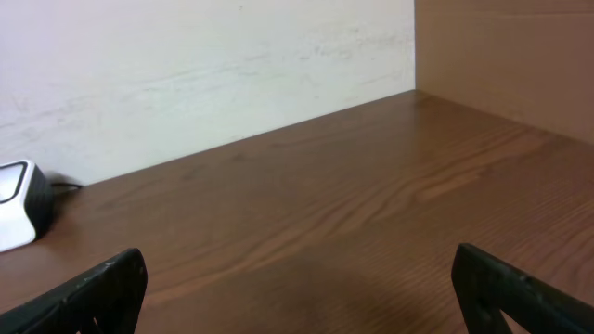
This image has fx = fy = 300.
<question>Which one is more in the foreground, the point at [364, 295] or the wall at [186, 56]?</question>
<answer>The point at [364, 295].</answer>
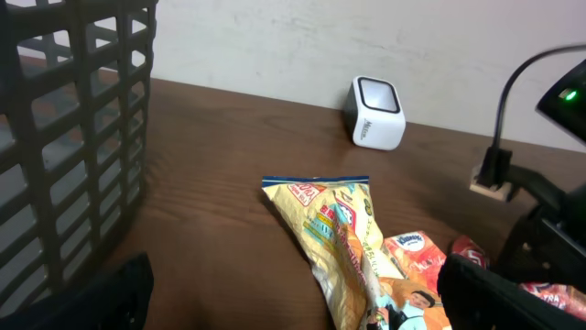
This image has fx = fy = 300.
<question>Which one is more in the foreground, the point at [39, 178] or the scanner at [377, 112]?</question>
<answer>The point at [39, 178].</answer>
